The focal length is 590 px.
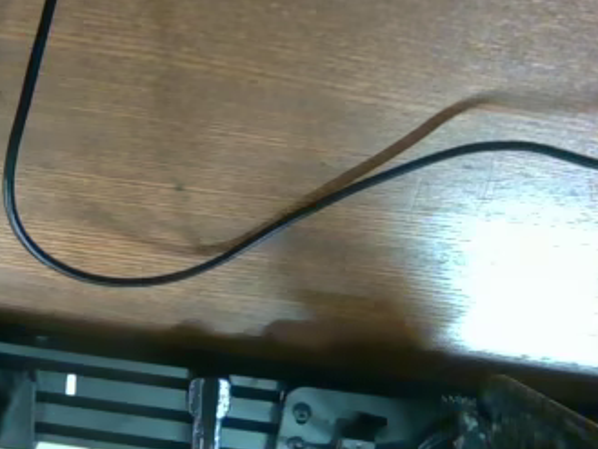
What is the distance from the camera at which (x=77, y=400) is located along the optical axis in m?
0.309

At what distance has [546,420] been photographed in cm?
8.6

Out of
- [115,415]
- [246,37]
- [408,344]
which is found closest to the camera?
[246,37]

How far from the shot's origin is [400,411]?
312 millimetres

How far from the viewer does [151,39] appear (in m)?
0.266

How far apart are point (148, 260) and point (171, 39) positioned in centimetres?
11.5

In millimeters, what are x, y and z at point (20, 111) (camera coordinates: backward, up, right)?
(-270, 55, -137)

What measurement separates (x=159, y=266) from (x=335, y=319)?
9.8 cm

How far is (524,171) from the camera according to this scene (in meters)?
0.309

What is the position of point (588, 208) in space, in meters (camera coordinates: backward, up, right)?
(-0.319, 0.009, 0.140)

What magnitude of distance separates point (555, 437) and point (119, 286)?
0.259 m

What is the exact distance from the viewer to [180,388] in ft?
1.028

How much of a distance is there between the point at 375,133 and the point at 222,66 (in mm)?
81

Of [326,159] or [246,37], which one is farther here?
[326,159]

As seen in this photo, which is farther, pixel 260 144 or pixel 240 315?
pixel 240 315

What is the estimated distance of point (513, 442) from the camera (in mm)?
93

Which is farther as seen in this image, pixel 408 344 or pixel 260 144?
pixel 408 344

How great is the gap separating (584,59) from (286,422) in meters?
0.225

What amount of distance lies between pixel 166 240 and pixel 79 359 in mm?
78

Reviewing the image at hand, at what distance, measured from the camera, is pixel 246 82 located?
0.913 ft

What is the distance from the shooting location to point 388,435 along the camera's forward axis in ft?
1.036

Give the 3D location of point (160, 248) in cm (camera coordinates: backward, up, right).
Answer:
(-30.3, -1.2, -7.2)

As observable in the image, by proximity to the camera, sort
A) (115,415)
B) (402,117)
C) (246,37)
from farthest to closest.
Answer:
(115,415) > (402,117) > (246,37)
